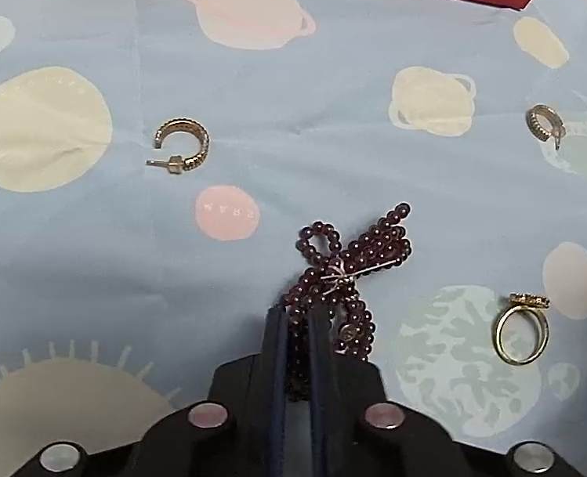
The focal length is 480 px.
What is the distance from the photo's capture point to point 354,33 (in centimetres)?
18.1

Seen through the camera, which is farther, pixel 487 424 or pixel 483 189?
pixel 483 189

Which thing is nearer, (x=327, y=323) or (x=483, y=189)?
(x=327, y=323)

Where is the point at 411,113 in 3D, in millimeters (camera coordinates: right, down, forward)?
(44, -46, 171)

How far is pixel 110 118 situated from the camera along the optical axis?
5.83 inches

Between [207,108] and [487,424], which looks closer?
[487,424]

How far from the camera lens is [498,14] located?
0.206m

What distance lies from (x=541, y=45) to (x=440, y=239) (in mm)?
132

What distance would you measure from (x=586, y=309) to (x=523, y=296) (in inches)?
1.38

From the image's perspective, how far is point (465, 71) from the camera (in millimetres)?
185

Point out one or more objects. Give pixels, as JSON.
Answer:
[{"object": "purple bead strand", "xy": [359, 252]}]

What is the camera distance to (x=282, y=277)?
0.462ft

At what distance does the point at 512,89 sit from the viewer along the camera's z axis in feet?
0.615

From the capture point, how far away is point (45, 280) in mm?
127

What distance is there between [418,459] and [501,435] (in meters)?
0.082

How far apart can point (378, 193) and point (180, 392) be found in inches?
3.45

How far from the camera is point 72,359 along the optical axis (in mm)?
121

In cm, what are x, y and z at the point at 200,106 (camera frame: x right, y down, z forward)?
(-3.1, -4.4, 15.6)
